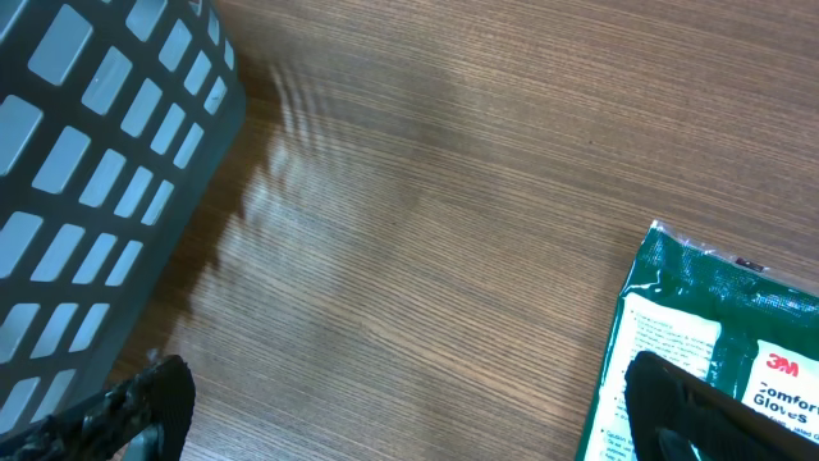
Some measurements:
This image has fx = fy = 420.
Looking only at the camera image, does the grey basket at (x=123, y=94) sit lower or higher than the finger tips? higher
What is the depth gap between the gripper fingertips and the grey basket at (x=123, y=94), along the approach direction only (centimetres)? approximately 12 cm
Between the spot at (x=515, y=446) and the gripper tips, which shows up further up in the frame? the gripper tips
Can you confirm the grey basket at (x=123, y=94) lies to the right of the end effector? no
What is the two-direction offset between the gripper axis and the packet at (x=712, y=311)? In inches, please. 7 in to the right, 3 in down
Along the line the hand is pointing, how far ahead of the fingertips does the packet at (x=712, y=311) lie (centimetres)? approximately 12 cm
